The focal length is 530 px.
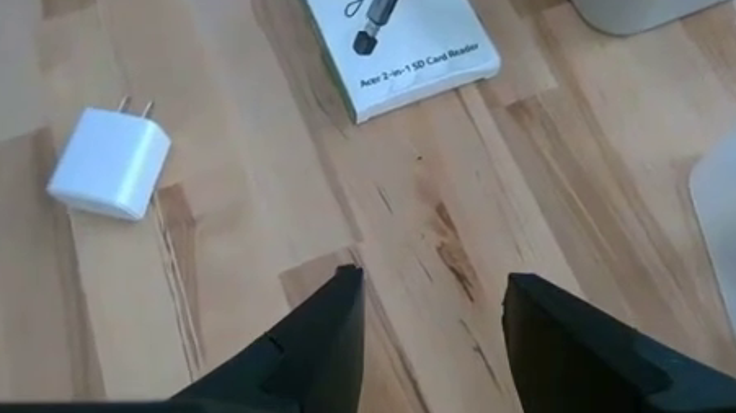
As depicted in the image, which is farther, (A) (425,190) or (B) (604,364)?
(A) (425,190)

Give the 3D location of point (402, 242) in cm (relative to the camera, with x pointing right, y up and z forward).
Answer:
(1.7, -1.7, 26.0)

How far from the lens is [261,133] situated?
0.919 ft

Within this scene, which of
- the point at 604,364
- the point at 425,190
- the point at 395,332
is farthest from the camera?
the point at 425,190

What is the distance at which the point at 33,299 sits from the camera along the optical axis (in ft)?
0.827

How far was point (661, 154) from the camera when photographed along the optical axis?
0.274 meters

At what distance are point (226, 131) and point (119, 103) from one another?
0.060 m

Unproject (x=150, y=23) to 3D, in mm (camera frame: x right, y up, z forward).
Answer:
(-123, 104, 303)

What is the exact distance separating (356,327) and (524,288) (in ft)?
0.100

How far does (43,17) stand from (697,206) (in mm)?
370

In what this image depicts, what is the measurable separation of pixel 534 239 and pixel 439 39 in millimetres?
116

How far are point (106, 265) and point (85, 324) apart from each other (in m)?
0.028

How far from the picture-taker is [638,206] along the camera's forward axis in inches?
10.43

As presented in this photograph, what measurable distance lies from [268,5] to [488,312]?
0.210 meters

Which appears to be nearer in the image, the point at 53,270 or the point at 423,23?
the point at 53,270

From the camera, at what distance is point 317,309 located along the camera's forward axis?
86mm

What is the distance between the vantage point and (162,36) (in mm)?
300

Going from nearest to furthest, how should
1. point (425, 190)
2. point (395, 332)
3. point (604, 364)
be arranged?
1. point (604, 364)
2. point (395, 332)
3. point (425, 190)

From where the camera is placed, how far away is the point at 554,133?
0.916 ft

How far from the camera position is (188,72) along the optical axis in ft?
0.959

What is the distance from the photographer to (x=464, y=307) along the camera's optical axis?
0.816 ft

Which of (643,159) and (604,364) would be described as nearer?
(604,364)

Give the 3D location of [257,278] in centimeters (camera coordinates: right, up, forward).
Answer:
(-5.2, -3.4, 25.5)
